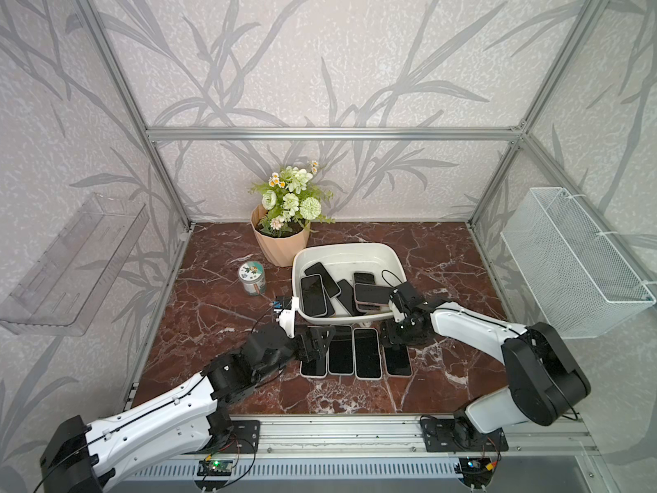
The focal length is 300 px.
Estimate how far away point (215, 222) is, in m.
1.24
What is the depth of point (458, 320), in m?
0.58
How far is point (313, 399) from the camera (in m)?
0.81
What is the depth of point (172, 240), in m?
1.18
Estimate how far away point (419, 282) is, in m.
1.05
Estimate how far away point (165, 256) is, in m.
1.12
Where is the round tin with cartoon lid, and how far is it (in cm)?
(251, 272), 97.2 cm
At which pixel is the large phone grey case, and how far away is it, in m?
(316, 305), 0.949 m
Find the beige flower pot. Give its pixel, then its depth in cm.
(281, 252), 98.6 cm
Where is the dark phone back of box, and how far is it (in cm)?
(318, 270), 105.7 cm
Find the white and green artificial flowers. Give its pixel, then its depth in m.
(291, 203), 0.857 m
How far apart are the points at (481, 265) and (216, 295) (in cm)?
94.3
